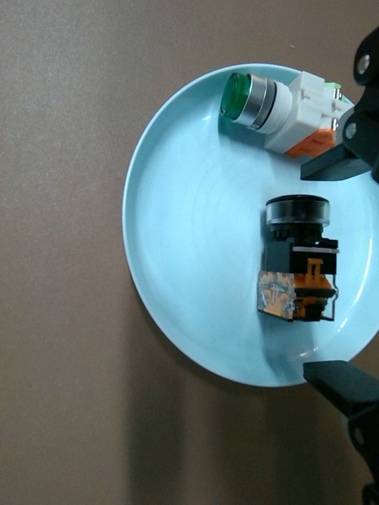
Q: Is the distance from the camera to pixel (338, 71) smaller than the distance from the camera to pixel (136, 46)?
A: No.
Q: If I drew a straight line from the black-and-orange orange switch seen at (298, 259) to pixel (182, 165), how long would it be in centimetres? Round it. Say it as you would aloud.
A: Eight centimetres.
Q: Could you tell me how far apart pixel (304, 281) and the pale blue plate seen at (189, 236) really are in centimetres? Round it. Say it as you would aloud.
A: Seven centimetres.
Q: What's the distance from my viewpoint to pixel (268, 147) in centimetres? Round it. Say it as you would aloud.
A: Nineteen centimetres.
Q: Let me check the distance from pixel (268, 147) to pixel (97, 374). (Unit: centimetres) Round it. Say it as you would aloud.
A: Sixteen centimetres.
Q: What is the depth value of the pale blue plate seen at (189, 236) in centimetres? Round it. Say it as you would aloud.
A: Eighteen centimetres.
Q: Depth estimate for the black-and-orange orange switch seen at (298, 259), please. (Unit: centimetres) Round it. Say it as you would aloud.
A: Sixteen centimetres.
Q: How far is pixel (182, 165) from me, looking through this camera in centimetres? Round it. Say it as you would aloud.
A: Eighteen centimetres.
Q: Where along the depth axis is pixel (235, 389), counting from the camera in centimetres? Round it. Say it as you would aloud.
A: Eighteen centimetres.
